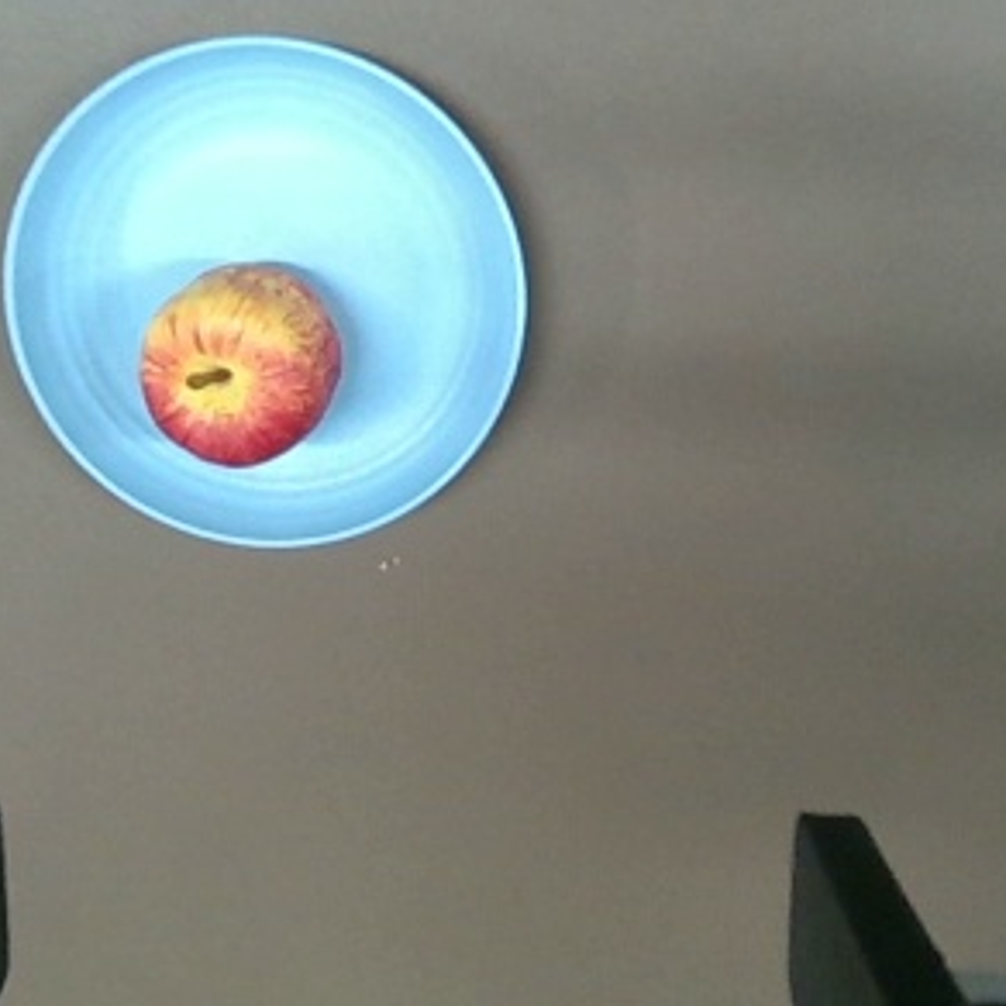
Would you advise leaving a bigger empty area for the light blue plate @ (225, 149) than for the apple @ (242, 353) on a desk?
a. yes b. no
a.

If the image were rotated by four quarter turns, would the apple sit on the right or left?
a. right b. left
b.

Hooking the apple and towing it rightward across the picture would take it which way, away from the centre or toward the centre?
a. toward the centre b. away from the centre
a.

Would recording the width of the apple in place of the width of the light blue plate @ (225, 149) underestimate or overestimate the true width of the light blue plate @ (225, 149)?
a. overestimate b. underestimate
b.

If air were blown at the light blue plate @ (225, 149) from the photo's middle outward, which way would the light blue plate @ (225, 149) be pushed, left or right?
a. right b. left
b.

